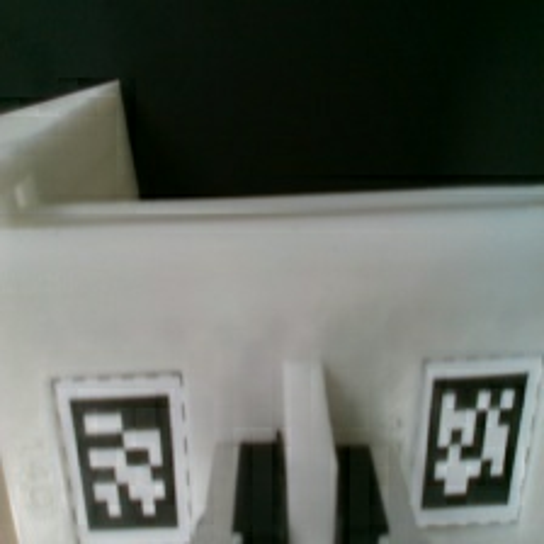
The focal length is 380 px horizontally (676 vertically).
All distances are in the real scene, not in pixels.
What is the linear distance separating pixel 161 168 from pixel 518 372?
0.373 feet

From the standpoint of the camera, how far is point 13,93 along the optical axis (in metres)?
0.124

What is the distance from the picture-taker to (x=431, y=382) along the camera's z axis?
10.7 centimetres

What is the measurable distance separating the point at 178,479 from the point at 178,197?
52 mm

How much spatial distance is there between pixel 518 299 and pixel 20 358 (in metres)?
0.133

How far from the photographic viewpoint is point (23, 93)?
124 mm

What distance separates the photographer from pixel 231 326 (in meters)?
0.102

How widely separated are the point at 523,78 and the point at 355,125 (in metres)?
0.052

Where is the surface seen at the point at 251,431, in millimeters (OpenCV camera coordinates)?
(-7, 26, 109)

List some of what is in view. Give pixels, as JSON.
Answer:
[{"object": "thin white ridge", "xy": [304, 414]}]

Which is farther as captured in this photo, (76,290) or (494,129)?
(494,129)

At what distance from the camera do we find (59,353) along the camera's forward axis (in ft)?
0.339

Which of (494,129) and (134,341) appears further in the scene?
(494,129)

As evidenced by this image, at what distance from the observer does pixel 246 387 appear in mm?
106

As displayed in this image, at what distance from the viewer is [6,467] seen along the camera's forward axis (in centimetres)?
11.1

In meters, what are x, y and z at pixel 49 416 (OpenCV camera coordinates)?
(-0.063, 0.023, 0.107)

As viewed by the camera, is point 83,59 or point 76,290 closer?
point 76,290

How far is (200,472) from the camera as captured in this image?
0.112 meters
